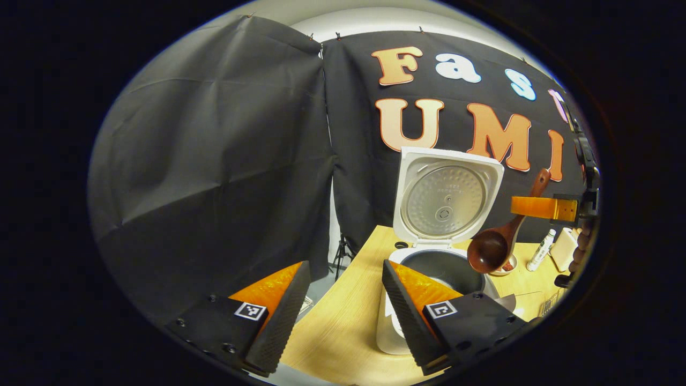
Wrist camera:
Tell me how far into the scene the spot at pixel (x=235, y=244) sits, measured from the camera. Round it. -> Close to 50 centimeters.
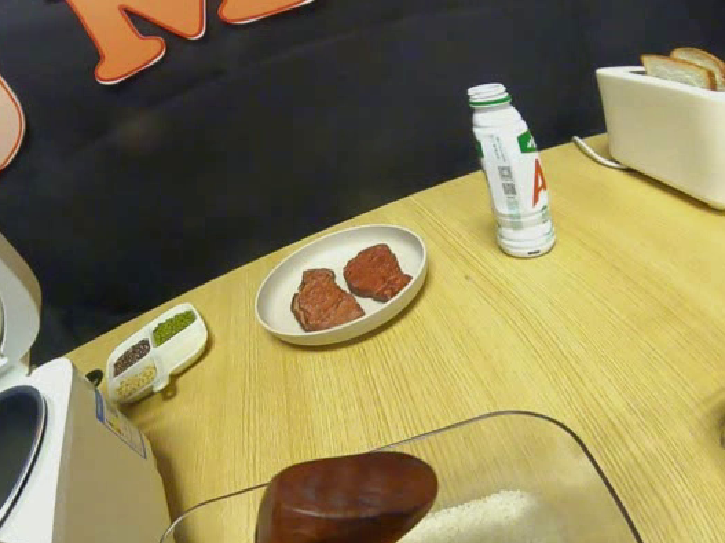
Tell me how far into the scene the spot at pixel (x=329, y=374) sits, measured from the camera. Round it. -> Close to 39 centimeters.
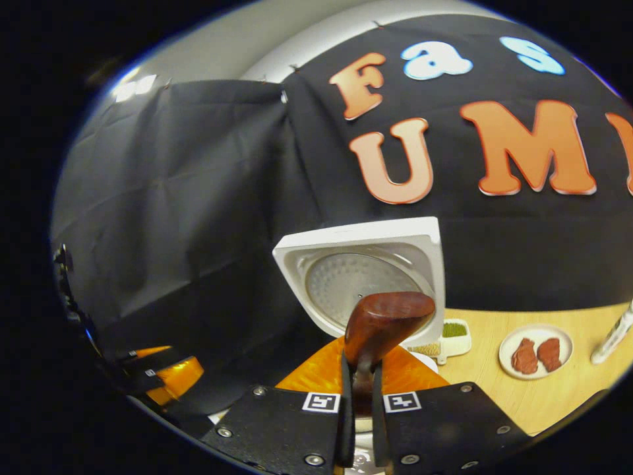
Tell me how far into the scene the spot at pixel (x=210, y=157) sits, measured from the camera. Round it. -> Close to 75 centimeters.
